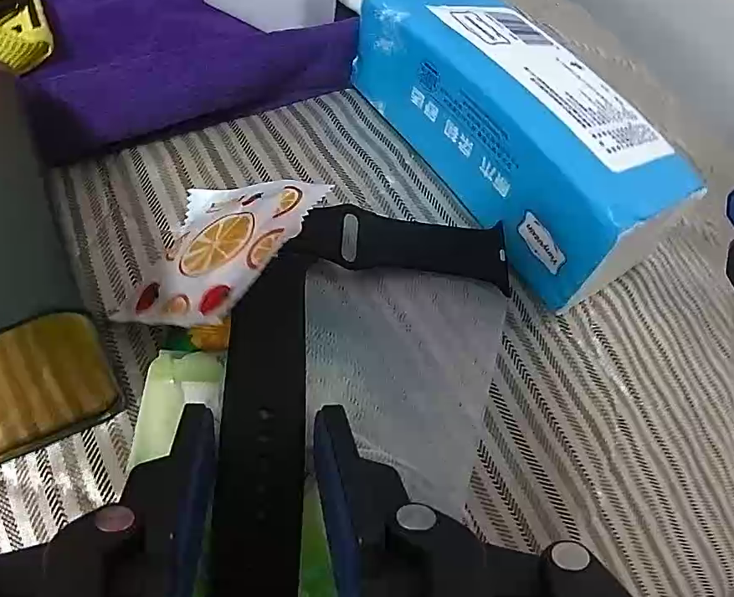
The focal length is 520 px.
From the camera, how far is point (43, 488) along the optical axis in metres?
0.119

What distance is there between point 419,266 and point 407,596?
5.21 inches

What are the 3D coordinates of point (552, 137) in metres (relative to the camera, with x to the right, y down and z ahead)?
(0.068, -0.055, 0.168)

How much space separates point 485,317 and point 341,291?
5.5 cm

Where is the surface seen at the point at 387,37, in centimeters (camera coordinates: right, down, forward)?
(1.3, -11.5, 20.9)

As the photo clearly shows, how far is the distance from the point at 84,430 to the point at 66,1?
291 millimetres

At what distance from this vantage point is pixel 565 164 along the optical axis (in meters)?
0.163

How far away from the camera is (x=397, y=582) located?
7.2cm

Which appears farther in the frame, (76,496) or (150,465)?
(76,496)

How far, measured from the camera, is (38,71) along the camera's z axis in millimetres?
206

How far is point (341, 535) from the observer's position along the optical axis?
0.083 metres

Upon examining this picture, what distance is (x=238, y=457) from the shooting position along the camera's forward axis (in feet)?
0.367

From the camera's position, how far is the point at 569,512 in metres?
0.157

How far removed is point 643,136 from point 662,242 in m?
0.086

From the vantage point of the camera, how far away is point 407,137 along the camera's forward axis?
0.768 feet

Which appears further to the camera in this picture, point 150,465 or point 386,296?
point 386,296

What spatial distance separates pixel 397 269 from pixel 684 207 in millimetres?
129

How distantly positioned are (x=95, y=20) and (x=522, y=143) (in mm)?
253

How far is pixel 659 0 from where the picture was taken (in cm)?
48.2

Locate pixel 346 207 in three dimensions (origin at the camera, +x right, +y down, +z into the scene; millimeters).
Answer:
(-7, -35, 194)

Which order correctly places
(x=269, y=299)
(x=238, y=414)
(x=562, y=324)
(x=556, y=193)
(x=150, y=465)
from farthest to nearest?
(x=562, y=324) → (x=556, y=193) → (x=269, y=299) → (x=238, y=414) → (x=150, y=465)

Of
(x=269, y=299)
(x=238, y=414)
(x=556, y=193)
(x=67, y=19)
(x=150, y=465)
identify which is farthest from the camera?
(x=67, y=19)

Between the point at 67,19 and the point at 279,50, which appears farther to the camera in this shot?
the point at 67,19
